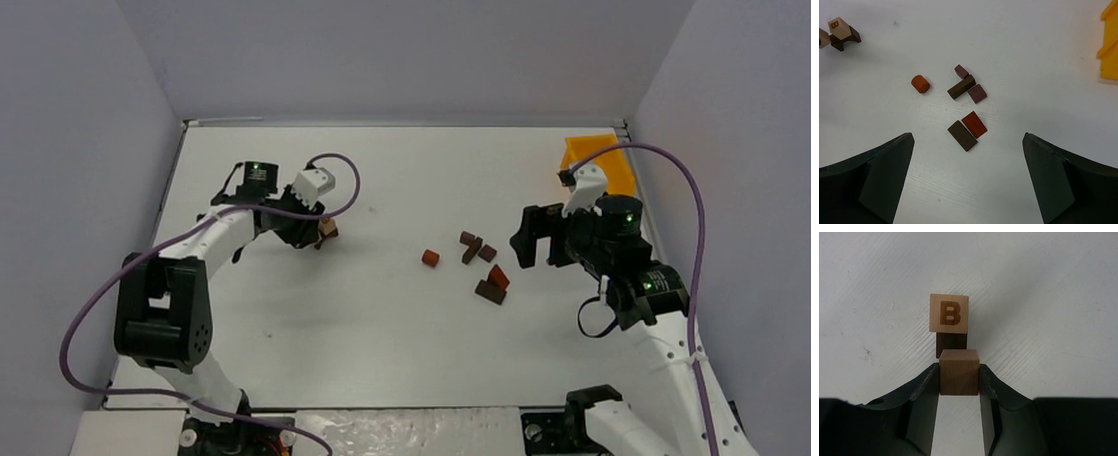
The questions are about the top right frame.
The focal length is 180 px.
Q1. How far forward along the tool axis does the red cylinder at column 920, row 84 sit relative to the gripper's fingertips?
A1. Approx. 210 millimetres.

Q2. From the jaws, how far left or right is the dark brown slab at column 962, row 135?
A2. 10 millimetres left to line up with the dark brown slab at column 962, row 135.

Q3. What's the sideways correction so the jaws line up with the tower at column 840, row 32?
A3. Roughly 285 millimetres left.

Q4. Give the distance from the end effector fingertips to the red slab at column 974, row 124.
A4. The gap is 207 millimetres.

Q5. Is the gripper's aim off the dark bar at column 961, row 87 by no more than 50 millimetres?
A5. No.

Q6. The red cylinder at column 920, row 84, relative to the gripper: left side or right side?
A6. I'm going with left.

